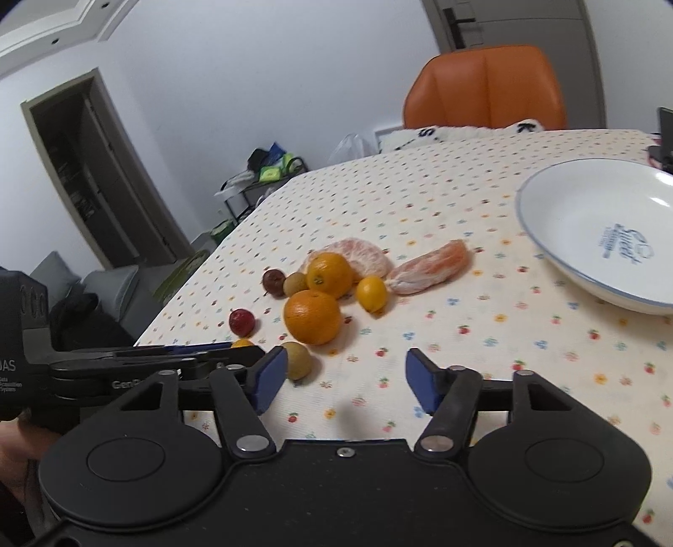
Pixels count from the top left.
Find the depth of the spot at 262,142.
a. 20.7 inches
b. 76.7 inches
c. 39.8 inches
b.

What is the depth value of the spot at 605,240?
a. 7.5 inches
b. 13.7 inches
c. 4.1 inches
a.

What distance is the spot at 556,326 from the camera at?
a. 22.0 inches
b. 6.5 inches
c. 40.4 inches
d. 12.0 inches
b.

Could you figure out which of the spot at 339,13 and the spot at 332,346 is farther away?
a. the spot at 339,13
b. the spot at 332,346
a.

If I'm looking through this camera, how far away is the spot at 213,81?
a. 261.7 inches
b. 34.0 inches
c. 67.1 inches
d. 132.5 inches
c.

Tell me the distance from the camera to the spot at 462,160.
a. 30.1 inches
b. 16.3 inches
b.

How much distance lies between the spot at 332,346 and the spot at 605,240, point to point?
a. 4.8 inches
b. 9.4 inches
b.

Distance from the spot at 213,81 to the spot at 262,142?
a. 39.7 inches
b. 23.5 inches
b.

